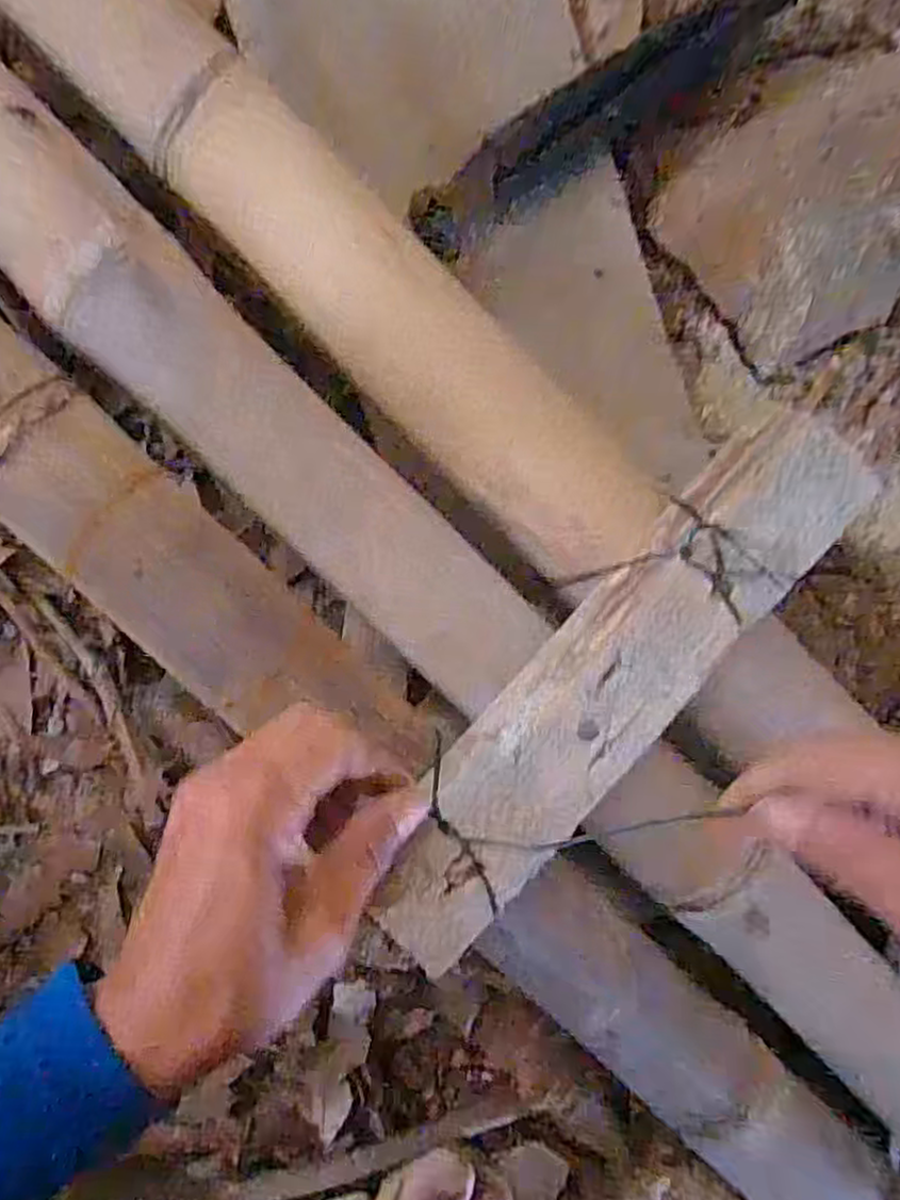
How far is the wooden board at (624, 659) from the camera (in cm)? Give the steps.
Opposite edges: (838, 430), (384, 931)
Actual size ~ 28.1 cm
Apparent size = sqrt((838 - 384)**2 + (931 - 430)**2) = 676 px
Focal length ~ 760 px
Distance from the camera = focal length * actual size / apparent size = 760 * 28.1 / 676 = 31.6 cm
